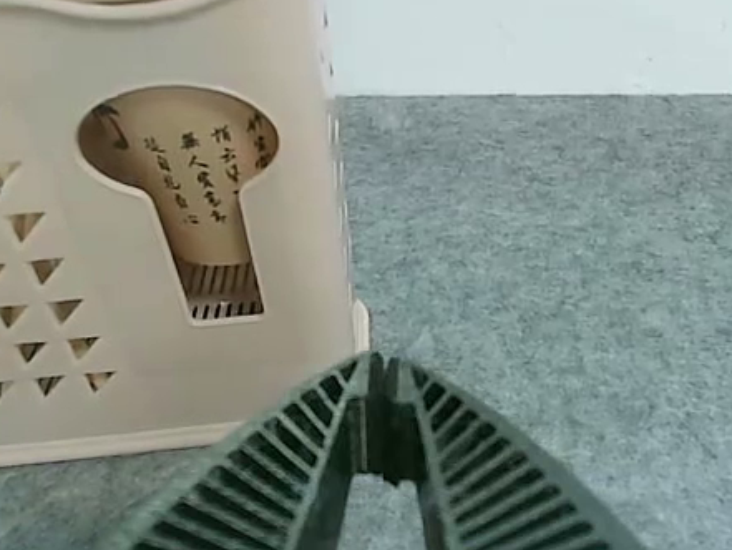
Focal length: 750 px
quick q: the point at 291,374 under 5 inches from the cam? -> No
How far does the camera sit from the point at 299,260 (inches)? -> I'd estimate 8.5 inches.
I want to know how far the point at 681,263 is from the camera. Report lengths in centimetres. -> About 31.7 centimetres from the camera.
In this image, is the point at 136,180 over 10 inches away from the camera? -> No
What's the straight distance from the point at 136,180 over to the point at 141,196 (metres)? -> 0.005 metres or so.
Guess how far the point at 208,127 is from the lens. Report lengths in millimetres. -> It's roughly 189 millimetres from the lens.
